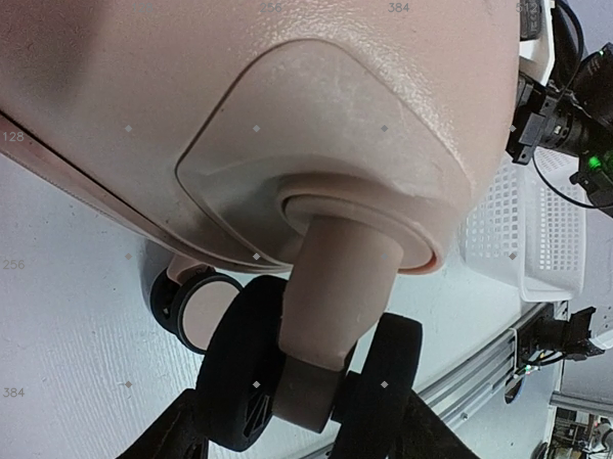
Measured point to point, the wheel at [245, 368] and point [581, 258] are 708 mm apart.
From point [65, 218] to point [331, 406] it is 223 mm.
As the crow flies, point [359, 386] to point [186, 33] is 75 mm.
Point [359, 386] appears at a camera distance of 69 mm.
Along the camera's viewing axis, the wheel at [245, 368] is 71 mm out.
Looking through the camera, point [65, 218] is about 204 mm away.
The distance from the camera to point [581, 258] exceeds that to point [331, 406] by 455 mm.
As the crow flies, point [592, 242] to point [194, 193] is 838 mm.
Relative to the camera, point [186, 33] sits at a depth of 48 mm.
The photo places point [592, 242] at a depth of 595 mm.
